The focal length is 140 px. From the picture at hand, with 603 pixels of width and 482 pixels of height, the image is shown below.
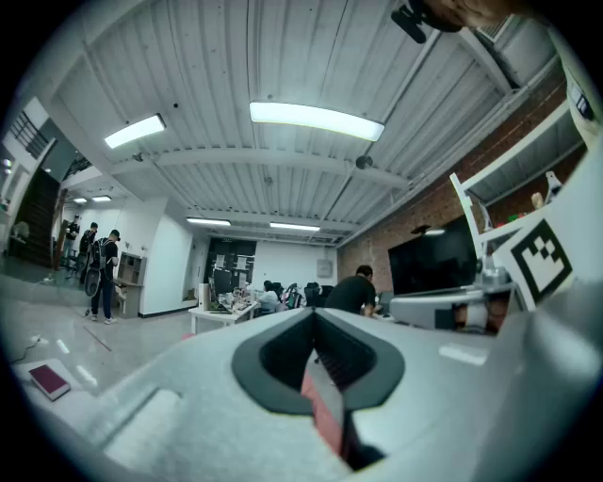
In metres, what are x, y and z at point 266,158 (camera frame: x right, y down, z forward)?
(-0.535, -1.103, 1.747)

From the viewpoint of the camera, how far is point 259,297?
2767 millimetres

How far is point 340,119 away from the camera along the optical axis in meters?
1.009

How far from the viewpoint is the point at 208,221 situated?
10.270 feet

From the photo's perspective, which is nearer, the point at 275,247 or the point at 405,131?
the point at 405,131

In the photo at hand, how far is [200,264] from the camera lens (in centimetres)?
431.7

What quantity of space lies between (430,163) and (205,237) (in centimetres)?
655.5

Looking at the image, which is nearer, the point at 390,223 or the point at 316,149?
the point at 316,149

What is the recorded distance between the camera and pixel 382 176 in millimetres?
1954

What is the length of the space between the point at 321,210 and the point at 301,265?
2.118 metres

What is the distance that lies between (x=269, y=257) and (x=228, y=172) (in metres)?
3.080

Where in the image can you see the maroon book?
(48, 378)

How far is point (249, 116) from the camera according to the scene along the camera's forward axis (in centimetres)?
129.5

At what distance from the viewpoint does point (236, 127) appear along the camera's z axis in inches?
55.55

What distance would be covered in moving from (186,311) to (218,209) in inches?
120.99

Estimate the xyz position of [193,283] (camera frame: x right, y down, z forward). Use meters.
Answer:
(-3.785, 1.499, 3.988)

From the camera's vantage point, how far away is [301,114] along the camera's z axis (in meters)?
0.988

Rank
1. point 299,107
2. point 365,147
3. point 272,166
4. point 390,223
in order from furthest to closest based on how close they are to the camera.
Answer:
point 390,223, point 272,166, point 365,147, point 299,107
